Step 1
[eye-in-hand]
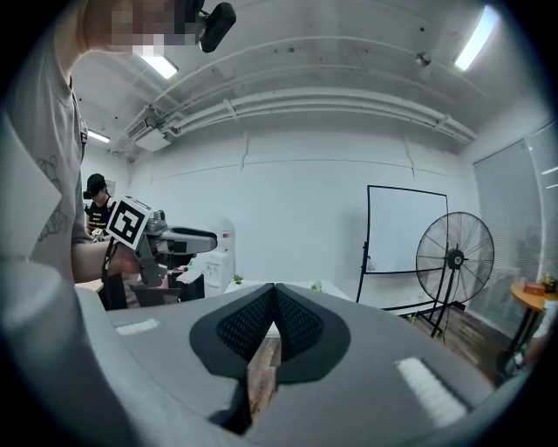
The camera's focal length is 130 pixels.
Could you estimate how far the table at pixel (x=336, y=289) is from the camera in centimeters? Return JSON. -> {"answer_cm": 95}
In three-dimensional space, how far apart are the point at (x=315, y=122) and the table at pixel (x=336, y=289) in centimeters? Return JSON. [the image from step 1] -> {"answer_cm": 206}
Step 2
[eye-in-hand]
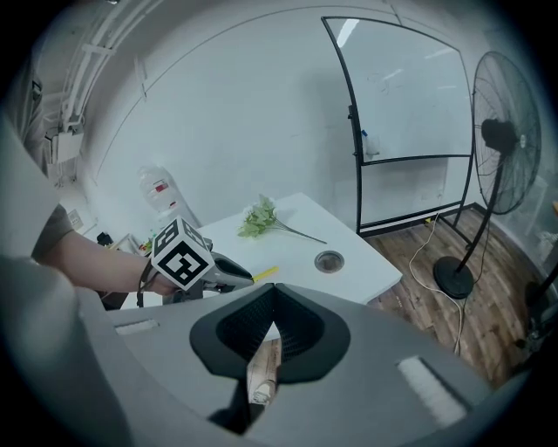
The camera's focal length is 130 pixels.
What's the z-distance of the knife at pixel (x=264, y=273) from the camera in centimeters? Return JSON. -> {"answer_cm": 29}
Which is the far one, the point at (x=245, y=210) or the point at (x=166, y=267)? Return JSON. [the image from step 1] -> {"answer": "point at (x=245, y=210)"}
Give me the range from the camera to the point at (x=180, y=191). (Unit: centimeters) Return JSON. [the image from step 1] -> {"answer_cm": 208}
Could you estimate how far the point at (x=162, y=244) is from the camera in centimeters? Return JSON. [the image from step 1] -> {"answer_cm": 18}
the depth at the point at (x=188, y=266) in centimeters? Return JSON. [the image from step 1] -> {"answer_cm": 170}
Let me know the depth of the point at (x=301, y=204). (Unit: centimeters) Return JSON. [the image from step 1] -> {"answer_cm": 158}
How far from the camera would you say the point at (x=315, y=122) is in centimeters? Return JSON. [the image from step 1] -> {"answer_cm": 159}
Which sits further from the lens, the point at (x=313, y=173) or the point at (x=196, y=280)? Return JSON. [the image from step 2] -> {"answer": "point at (x=313, y=173)"}
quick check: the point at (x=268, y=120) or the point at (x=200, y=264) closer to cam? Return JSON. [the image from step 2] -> {"answer": "point at (x=200, y=264)"}
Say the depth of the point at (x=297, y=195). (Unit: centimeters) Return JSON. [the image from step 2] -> {"answer_cm": 67}
